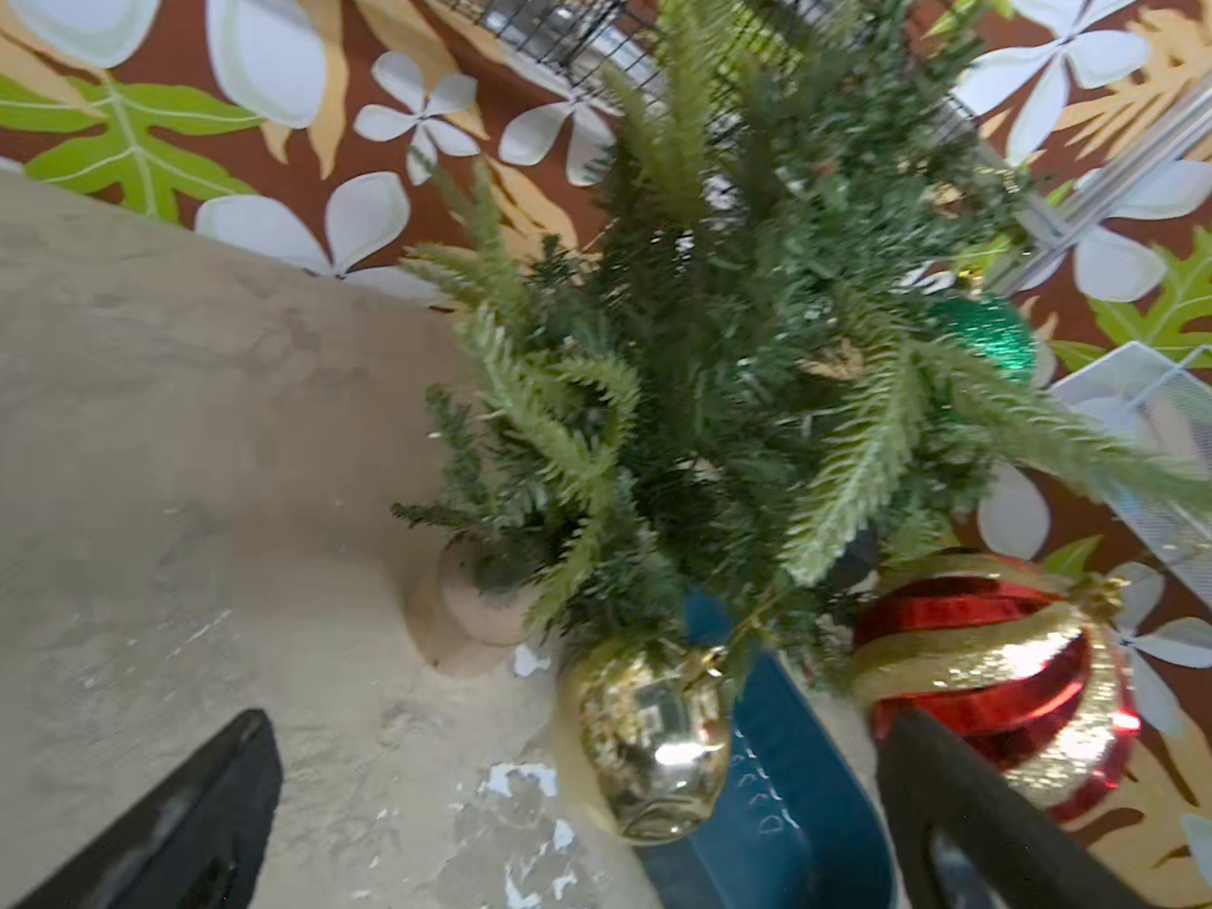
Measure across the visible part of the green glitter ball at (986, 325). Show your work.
Actual span ≈ 4.3 cm
Endpoints: (944, 297), (1036, 359)
Span in pixels = √((1036 - 944)² + (359 - 297)²) = 111 px
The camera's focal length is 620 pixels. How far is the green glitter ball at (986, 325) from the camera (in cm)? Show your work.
Depth = focal length · actual span / span in pixels = 620 · 4.3 / 111 = 24.0 cm
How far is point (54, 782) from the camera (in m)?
0.264
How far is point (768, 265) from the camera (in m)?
0.183
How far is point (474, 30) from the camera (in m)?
0.458
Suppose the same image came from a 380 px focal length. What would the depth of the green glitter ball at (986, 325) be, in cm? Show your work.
Depth = focal length · actual span / span in pixels = 380 · 4.3 / 111 = 14.7 cm
